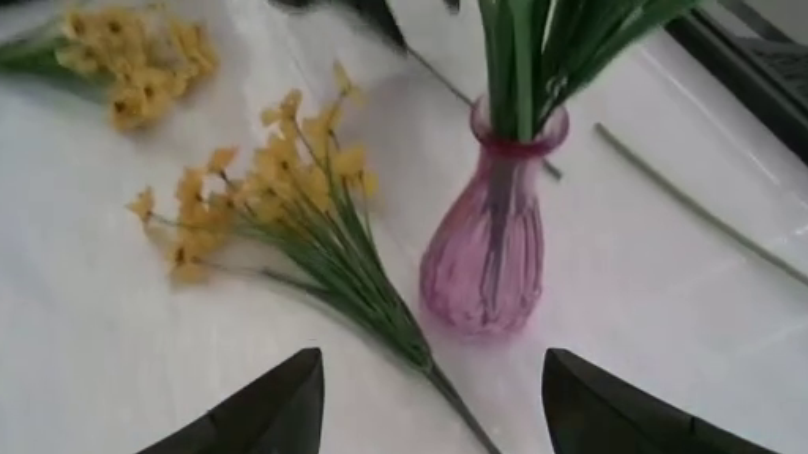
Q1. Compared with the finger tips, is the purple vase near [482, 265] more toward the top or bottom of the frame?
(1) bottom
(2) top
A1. 2

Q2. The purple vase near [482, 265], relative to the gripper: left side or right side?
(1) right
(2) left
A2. 1

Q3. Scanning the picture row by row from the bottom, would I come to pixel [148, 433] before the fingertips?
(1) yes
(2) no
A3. 1

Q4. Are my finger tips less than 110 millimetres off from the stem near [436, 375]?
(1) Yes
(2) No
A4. 2

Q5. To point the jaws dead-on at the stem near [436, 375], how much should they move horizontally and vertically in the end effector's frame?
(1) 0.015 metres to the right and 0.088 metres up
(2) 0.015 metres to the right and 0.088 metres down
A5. 2

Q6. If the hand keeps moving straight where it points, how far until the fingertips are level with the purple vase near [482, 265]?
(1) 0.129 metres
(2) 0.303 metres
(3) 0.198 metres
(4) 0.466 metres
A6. 1

